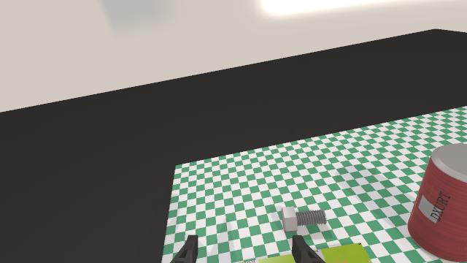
1. Depth of the bolt from the viewer?
(A) 16.3 centimeters
(B) 31.9 centimeters
(B) 31.9 centimeters
2. by how far is point column 446, row 248 above or below the gripper axis in the wrist cam image
(A) down: 6.0 centimeters
(B) up: 6.0 centimeters
(A) down: 6.0 centimeters
3. What lateral correction lines the TCP up with the bolt?
(A) right: 8.6 centimeters
(B) left: 8.6 centimeters
(A) right: 8.6 centimeters
4. How far must I translate sideways so my jaws align with the can?
(A) left: 20.7 centimeters
(B) right: 20.7 centimeters
(B) right: 20.7 centimeters
5. Tell me whether the jaws would still fall short of the can once pushed 4 centimeters along their axis.
(A) Yes
(B) No
(A) Yes
